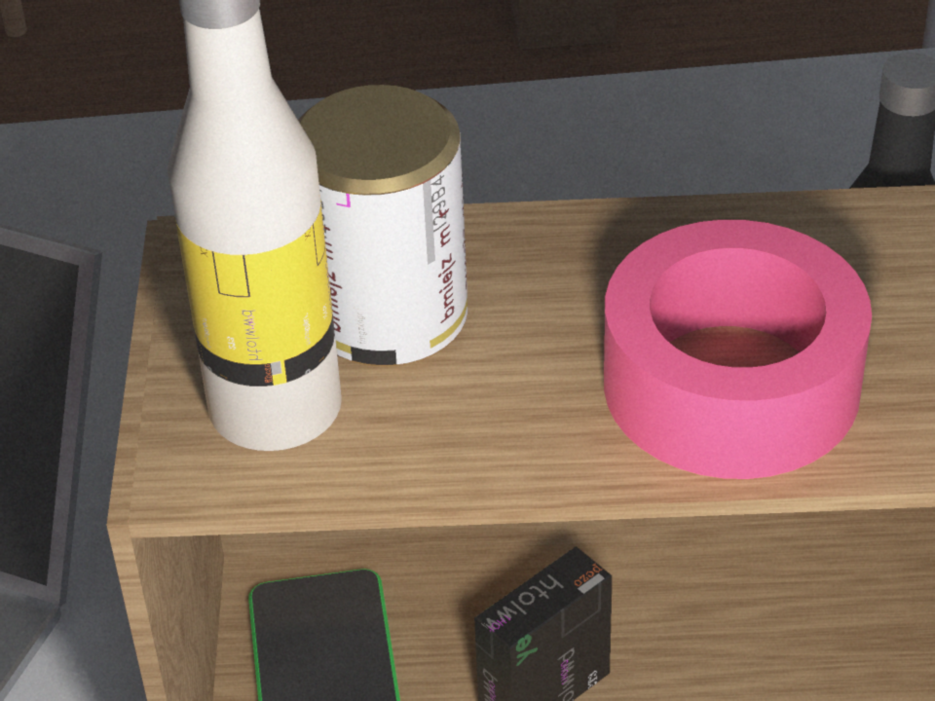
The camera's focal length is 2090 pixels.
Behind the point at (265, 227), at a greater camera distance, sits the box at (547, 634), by 239 mm.
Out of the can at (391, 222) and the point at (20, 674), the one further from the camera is the point at (20, 674).
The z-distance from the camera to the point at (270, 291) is 854 mm.
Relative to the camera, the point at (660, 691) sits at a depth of 1132 mm.
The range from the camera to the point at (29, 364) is 1152 mm.
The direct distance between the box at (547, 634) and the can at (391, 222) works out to 279 mm.
